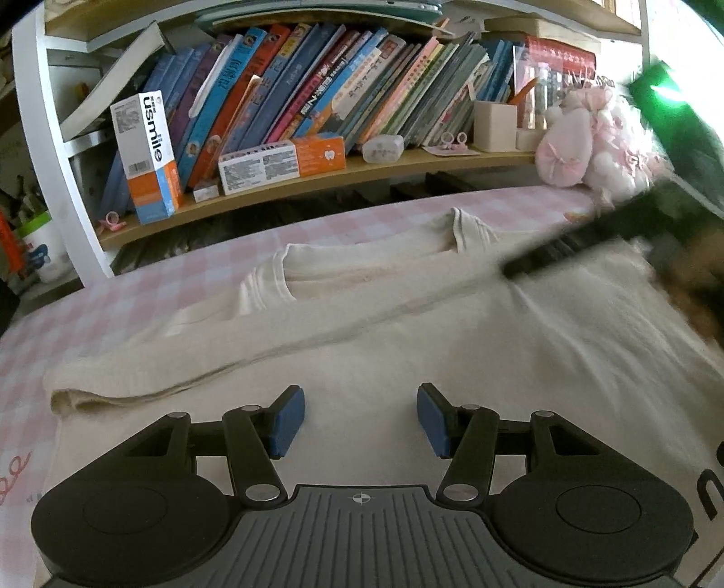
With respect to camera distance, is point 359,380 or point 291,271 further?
point 291,271

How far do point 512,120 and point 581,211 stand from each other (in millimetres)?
166

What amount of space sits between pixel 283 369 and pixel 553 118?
0.500m

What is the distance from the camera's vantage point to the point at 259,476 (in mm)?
63

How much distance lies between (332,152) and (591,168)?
0.363 meters

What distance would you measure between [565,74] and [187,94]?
0.586m

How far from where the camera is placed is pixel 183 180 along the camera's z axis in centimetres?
35.4

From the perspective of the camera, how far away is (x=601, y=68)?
0.413 metres

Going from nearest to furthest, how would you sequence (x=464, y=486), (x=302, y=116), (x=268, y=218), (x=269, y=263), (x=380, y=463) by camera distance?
1. (x=464, y=486)
2. (x=380, y=463)
3. (x=269, y=263)
4. (x=302, y=116)
5. (x=268, y=218)

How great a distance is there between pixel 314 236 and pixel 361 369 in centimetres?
19.3

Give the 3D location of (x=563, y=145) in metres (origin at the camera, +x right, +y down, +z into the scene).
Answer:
(0.283, -0.234, 0.374)

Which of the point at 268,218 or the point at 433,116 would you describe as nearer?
the point at 433,116

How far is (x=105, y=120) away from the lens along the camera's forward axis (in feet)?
0.897

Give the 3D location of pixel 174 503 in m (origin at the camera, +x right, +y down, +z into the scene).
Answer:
(-0.037, 0.038, 0.051)

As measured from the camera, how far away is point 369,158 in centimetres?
38.2

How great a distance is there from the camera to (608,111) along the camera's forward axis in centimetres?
32.5

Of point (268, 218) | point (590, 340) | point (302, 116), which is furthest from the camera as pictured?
point (268, 218)

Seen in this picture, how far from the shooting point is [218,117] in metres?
0.332

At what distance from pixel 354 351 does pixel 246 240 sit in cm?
21.6

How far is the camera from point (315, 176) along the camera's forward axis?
1.184 feet

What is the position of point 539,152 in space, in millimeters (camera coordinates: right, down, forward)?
(252, -228, 400)

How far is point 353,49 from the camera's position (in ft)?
1.058

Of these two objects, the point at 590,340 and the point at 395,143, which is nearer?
the point at 590,340
